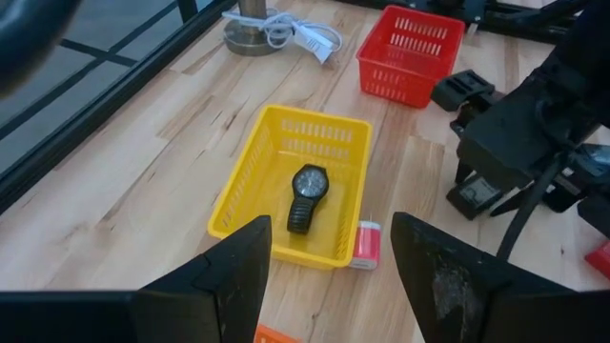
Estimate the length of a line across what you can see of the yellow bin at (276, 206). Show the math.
Real size: about 11.2 cm
Opposite edges: (231, 174), (361, 198)
Apparent size = sqrt((361 - 231)^2 + (198 - 174)^2) = 132 px
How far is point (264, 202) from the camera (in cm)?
31.6
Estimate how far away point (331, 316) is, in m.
0.255
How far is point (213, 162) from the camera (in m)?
0.348
